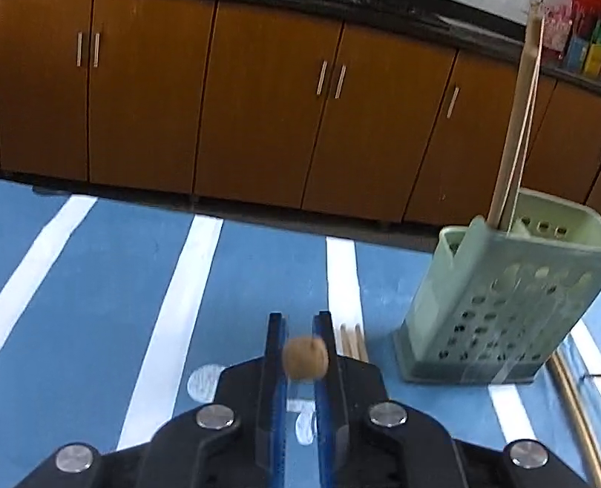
| the spot at (x=490, y=180) depth value | 159.9 centimetres |
| extra depth of the spot at (x=392, y=322) over the spot at (x=265, y=454) | 31.6 centimetres |
| Distance (the spot at (x=332, y=259), the spot at (x=392, y=322)) | 9.1 centimetres |
| deeper object, the spot at (x=50, y=266) vs the spot at (x=126, y=171) | The spot at (x=126, y=171) |
| camera range to the spot at (x=332, y=259) | 43.9 centimetres |
